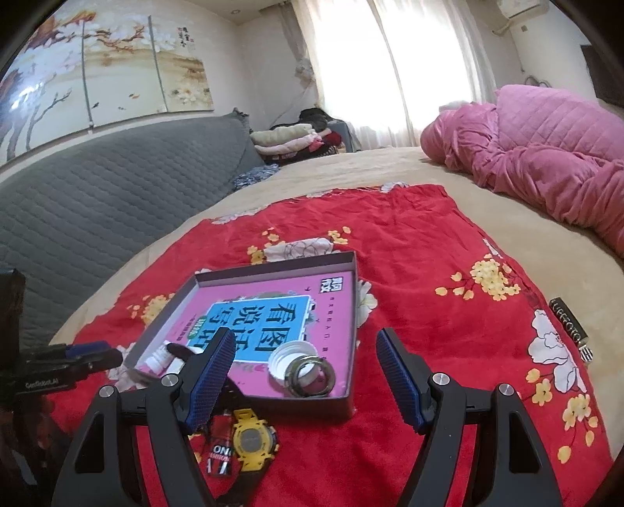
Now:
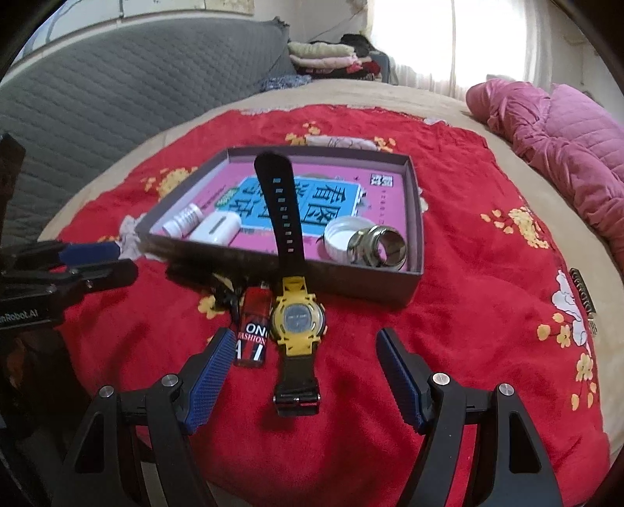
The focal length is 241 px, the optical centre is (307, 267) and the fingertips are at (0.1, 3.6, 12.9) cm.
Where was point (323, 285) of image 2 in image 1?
[271, 411]
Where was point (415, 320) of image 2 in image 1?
[356, 431]
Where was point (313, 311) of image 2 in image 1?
[262, 434]
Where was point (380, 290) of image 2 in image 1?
[318, 411]
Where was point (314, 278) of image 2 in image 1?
[260, 407]
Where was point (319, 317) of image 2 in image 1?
[269, 438]
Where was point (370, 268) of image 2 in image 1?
[300, 399]
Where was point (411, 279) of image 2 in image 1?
[339, 401]
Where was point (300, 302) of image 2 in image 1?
[252, 427]
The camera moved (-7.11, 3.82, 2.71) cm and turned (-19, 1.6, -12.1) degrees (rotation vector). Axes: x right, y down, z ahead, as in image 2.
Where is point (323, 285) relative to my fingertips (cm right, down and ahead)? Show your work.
Match in image 1: (271, 411)
Lens distortion: too large to triangulate
Estimated depth ≈ 19.4 cm
Right of the camera = (x - centre x) · depth / focal length = (323 - 307) · 19.4 / 241 = 1.3 cm
Down from the camera = (y - centre y) · depth / focal length = (285 - 267) · 19.4 / 241 = 1.4 cm
Offset = (right, down, depth) - fingertips = (1.3, 1.4, 19.4) - (0.1, 3.6, 12.9) = (1.2, -2.2, 6.5) cm
Would the fingertips close on that exact spot? no
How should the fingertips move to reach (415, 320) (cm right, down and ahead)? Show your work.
Match in image 1: (356, 431)
Lens distortion: too large to triangulate
Estimated depth ≈ 17.2 cm
Right of the camera ≈ 8.4 cm
Down from the camera ≈ 4.1 cm
Offset = (right, down, depth) - fingertips = (8.4, 4.1, 17.2) - (0.1, 3.6, 12.9) = (8.3, 0.5, 4.3) cm
Would the fingertips close on that exact spot? no
